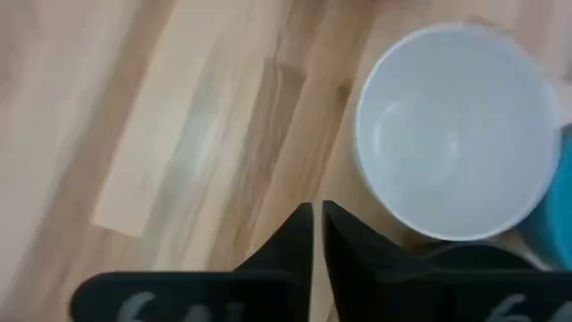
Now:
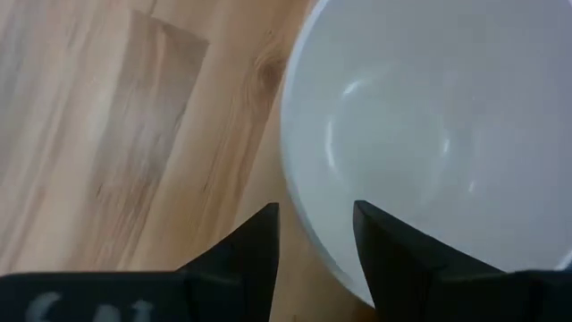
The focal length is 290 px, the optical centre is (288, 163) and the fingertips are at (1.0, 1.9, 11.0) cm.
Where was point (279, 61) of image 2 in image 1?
[348, 84]
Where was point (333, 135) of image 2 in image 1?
[379, 136]
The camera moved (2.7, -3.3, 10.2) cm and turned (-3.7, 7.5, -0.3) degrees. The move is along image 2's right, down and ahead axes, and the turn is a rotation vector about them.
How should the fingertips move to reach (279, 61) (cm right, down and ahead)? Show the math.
Same point in image 1: (348, 84)
Lens distortion: small
With the camera's turn undone = (348, 84) rotated by (3.7, -7.5, 0.3) degrees = (310, 65)
Parallax in x = 310 - 279 = 31 px
Pixels from centre = 310 - 288 = 22 px
Depth = (focal length * move right - pixels from centre * move ahead) / parallax = (290 * 2.7 - 22 * 10.2) / 31 = (783 - 224.4) / 31 = 558.6 / 31 = 18.0 cm
Right of the camera = (x - centre x) * depth / focal length = (279 - 288) * 18.0 / 290 = -0.6 cm
Down from the camera = (y - centre y) * depth / focal length = (61 - 163) * 18.0 / 290 = -6.3 cm
Offset = (right, down, depth) - fingertips = (-0.6, -6.3, 18.0) - (1.0, 1.9, 11.0) = (-1.6, -8.2, 7.0) cm
If I closed now, would that point be between the fingertips? no
